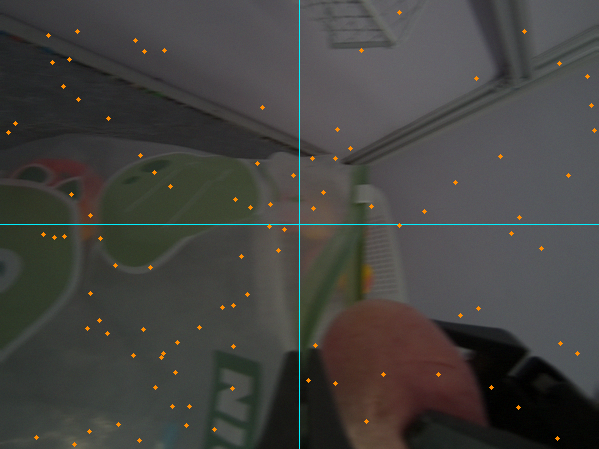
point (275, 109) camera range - 19.3 in
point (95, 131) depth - 11.7 in
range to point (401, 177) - 25.3 in
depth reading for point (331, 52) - 15.4 in
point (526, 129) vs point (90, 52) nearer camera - point (90, 52)
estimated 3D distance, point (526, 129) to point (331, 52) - 15.7 in
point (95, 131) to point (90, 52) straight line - 4.2 in
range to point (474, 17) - 14.3 in
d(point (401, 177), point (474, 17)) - 12.7 in
